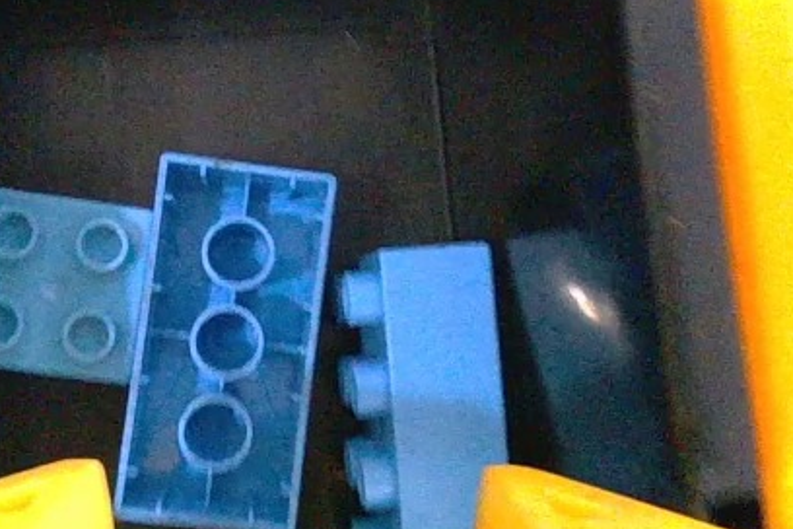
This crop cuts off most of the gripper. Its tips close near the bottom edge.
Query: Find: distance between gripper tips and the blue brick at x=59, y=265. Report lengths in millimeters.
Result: 65 mm.
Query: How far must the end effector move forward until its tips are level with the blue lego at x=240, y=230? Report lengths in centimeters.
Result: Around 5 cm forward.
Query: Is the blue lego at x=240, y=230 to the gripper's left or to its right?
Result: left
